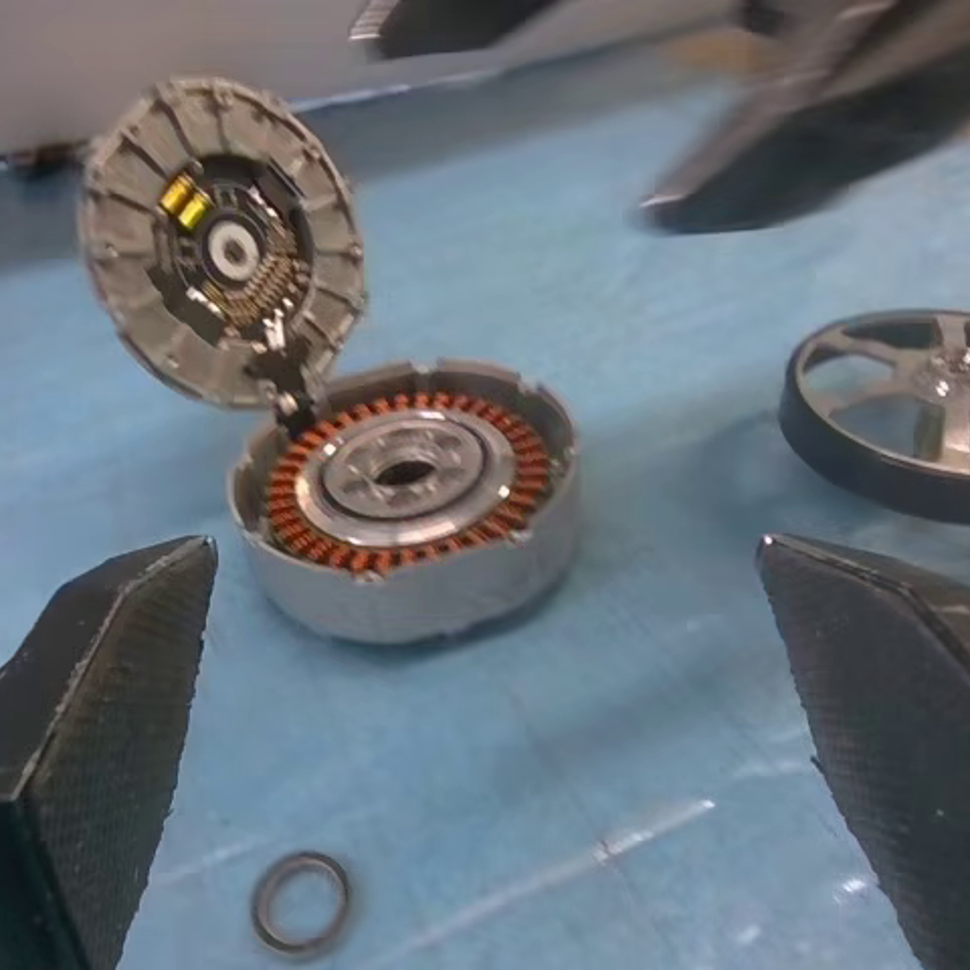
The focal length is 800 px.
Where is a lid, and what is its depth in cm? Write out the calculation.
Position in the image: (223, 253)
Opposite edges: (146, 95), (300, 386)
Size in pixels = sqrt((300 - 146)**2 + (386 - 95)**2) = 329 px
True size ~ 9.0 cm
Distance = focal length * true size / size in pixels = 800 * 9.0 / 329 = 21.9 cm
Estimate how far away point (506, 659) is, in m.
0.194
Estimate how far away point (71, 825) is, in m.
0.065
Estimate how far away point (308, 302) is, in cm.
24.9
